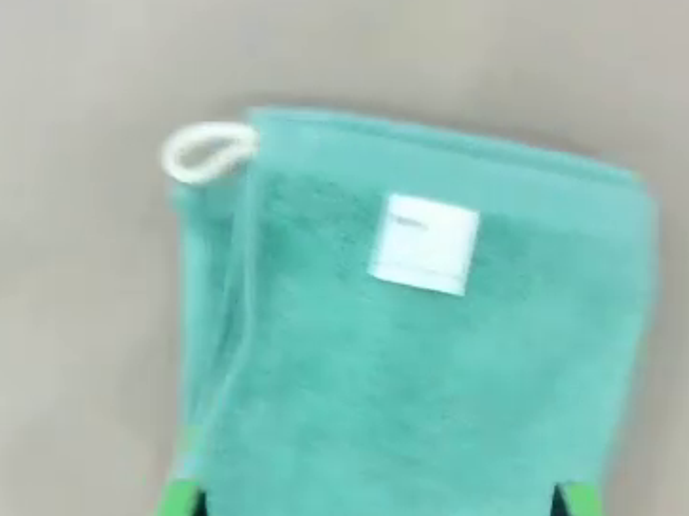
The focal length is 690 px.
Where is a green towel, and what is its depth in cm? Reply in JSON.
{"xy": [386, 431], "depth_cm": 25.3}
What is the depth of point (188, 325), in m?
0.27
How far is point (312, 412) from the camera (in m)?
0.26
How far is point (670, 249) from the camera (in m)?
0.25
